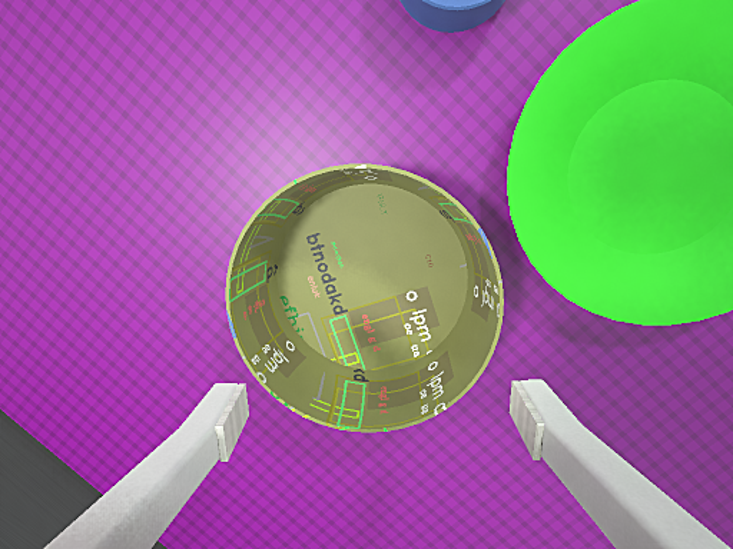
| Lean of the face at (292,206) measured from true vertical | 11 degrees |
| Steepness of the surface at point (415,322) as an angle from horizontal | 0 degrees |
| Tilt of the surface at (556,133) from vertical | 63 degrees |
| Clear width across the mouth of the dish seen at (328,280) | 118 mm |
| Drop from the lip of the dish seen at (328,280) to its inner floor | 49 mm |
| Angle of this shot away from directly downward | 14 degrees |
